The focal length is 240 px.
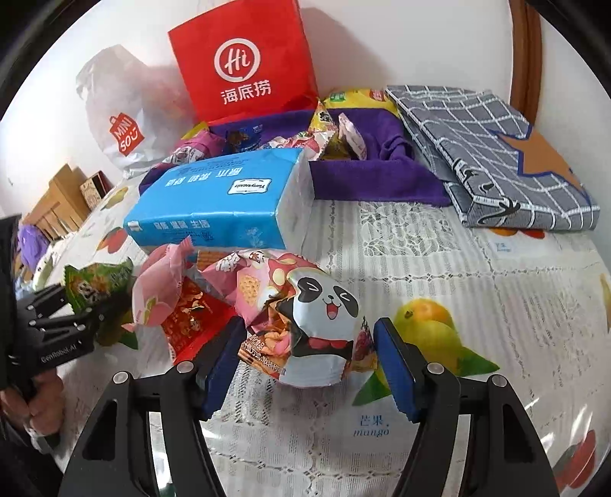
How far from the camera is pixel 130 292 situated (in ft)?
0.52

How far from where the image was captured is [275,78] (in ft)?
0.96

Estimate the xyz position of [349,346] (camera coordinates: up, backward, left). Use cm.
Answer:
(-3.6, -9.3, -1.6)

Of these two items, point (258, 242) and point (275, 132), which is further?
point (275, 132)

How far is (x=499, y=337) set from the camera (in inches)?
4.17

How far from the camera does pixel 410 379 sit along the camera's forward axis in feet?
0.22

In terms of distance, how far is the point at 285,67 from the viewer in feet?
0.90

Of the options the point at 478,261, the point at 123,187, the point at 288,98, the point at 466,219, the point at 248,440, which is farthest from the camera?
the point at 123,187

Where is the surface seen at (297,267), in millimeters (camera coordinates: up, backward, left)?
(-3, -101, 5)

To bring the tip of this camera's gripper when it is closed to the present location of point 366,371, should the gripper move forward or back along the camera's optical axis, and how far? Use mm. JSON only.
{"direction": "back", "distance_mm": 19}

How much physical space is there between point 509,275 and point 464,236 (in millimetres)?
51

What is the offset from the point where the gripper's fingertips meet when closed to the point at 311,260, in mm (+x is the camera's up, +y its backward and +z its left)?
(36, -41, 0)

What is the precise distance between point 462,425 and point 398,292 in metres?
0.09

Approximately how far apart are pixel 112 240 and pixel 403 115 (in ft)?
1.52

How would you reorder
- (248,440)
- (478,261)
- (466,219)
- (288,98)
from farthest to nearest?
1. (288,98)
2. (466,219)
3. (478,261)
4. (248,440)

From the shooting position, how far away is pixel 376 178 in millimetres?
188

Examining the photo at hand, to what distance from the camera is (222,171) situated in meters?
0.16

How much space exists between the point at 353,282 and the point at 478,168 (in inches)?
6.08

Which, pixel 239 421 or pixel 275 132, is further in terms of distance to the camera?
pixel 275 132

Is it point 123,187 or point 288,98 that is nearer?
point 288,98

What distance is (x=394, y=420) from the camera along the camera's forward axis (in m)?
0.09

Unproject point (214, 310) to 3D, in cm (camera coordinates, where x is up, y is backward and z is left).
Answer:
(-3.1, -13.7, 6.1)

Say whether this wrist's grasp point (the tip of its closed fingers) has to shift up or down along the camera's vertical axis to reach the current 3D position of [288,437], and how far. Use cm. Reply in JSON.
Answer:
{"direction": "down", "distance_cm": 5.2}

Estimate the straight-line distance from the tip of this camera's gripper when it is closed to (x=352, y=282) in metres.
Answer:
0.04

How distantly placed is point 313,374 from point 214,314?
0.08 metres

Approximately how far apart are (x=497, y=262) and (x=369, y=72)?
0.43m

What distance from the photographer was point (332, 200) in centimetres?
21.2
